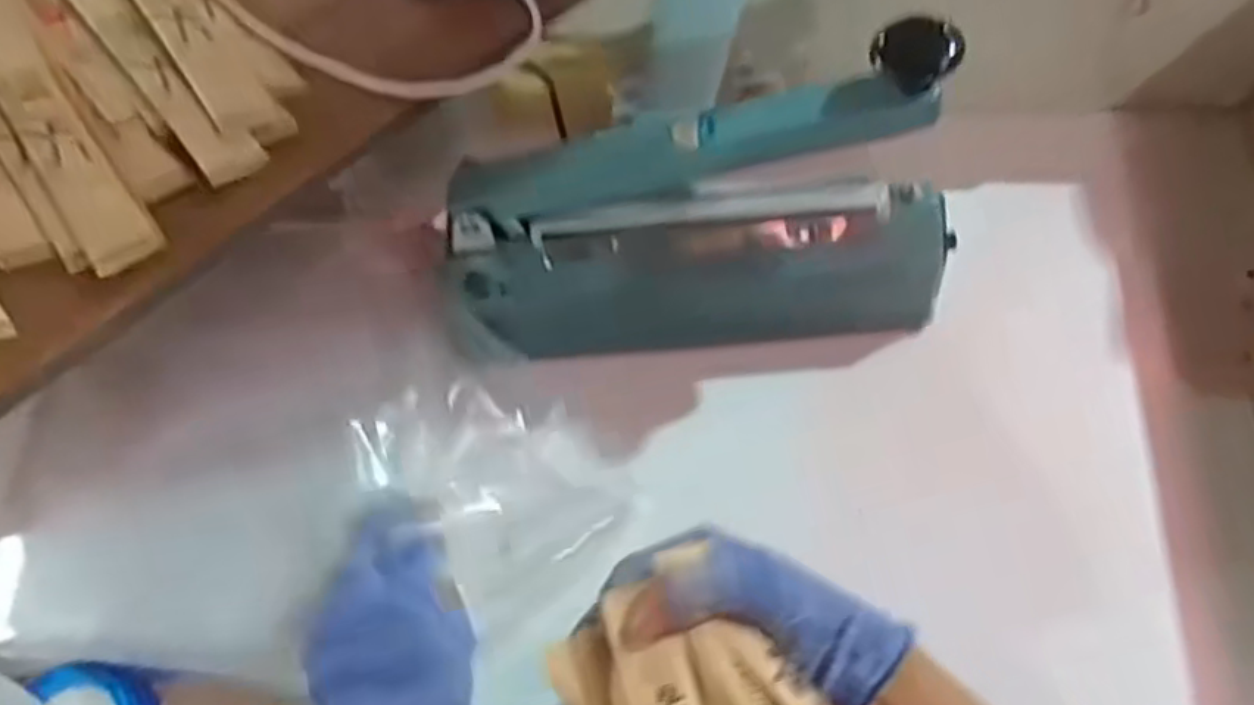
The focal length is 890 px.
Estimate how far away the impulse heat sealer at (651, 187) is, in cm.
50.4
